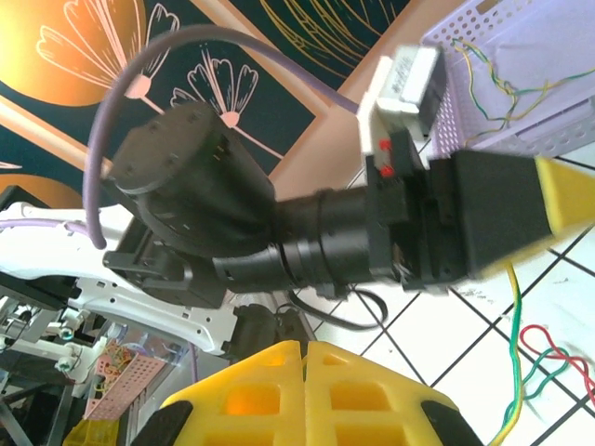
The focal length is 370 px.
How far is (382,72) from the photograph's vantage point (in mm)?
200

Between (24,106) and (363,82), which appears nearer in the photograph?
(24,106)

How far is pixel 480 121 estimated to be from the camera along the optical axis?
21.69 inches

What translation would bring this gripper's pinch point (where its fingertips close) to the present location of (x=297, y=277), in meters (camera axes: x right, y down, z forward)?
(-0.002, -0.006, 0.114)

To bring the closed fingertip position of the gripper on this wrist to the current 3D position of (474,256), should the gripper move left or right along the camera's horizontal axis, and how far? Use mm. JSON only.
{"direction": "right", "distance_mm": 75}

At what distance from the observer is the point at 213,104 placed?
676 millimetres

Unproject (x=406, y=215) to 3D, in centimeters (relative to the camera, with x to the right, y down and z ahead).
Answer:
(4.6, -0.5, 15.4)

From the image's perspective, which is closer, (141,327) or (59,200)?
(141,327)

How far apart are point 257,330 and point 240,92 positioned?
0.433 meters

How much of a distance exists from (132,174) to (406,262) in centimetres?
13.1

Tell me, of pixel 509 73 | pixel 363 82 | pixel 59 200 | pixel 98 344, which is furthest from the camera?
pixel 98 344

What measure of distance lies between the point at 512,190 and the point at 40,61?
2.277ft

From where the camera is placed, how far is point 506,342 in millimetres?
375

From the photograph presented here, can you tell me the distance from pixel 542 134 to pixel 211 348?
46.5cm

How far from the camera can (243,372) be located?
2.92 inches

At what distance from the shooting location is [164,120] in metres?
0.182

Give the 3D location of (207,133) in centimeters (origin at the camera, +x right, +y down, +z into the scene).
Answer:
(-3.8, -4.0, 15.7)

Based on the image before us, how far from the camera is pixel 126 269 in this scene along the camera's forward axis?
24.1 cm

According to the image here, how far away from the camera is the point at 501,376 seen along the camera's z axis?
362 millimetres

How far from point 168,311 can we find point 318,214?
320mm

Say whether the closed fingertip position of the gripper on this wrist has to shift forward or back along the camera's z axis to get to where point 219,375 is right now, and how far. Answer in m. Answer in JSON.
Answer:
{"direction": "back", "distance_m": 0.020}

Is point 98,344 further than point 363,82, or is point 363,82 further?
point 98,344

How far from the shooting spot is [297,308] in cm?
62.7

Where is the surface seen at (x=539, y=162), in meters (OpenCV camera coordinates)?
(0.104, -0.028, 0.156)

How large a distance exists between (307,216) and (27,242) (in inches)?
10.17

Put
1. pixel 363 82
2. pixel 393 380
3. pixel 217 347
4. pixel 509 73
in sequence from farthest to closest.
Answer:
1. pixel 363 82
2. pixel 509 73
3. pixel 217 347
4. pixel 393 380

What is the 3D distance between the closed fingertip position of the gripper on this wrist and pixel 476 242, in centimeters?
10.6
